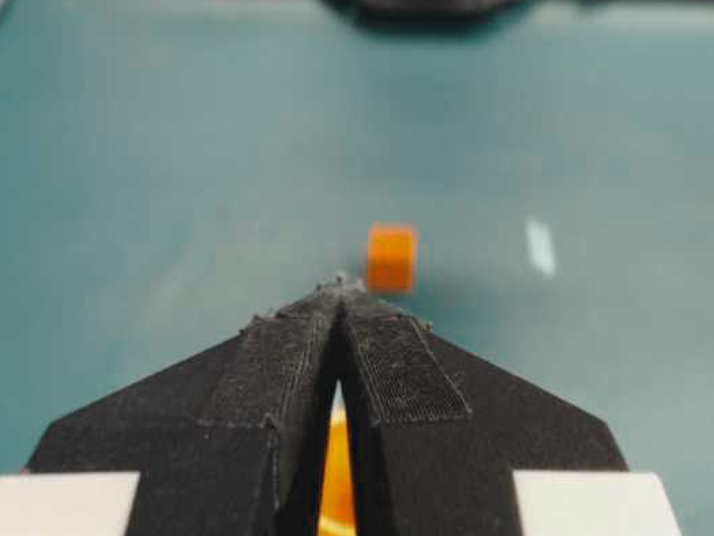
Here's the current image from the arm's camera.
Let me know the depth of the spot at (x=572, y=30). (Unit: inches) 30.9 inches
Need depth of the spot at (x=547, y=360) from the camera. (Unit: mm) 480 millimeters
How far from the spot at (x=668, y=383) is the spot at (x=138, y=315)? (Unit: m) 0.300 meters
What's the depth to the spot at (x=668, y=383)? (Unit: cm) 47.2 centimeters
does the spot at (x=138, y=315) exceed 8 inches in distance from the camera Yes
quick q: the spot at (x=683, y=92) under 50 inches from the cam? Yes
